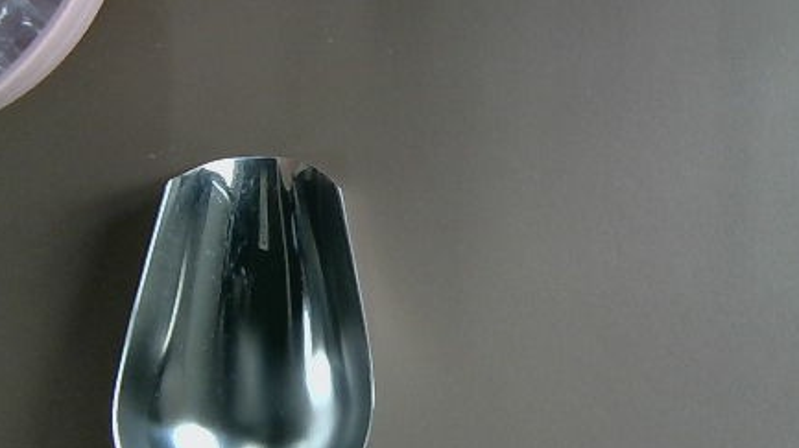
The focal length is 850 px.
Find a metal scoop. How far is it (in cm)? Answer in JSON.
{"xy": [242, 393], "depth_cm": 33.5}
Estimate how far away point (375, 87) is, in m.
0.366
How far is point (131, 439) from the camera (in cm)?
32.5
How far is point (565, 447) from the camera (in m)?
0.369
